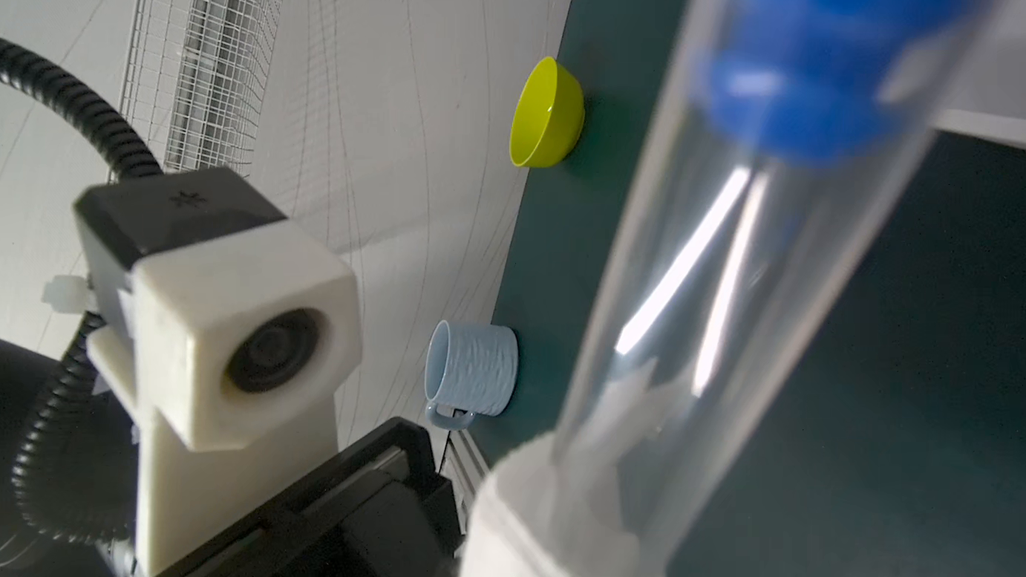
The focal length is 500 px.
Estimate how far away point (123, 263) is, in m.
0.082
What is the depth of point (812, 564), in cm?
23.6
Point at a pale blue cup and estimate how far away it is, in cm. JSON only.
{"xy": [471, 364], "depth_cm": 55.2}
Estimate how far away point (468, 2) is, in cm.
62.7
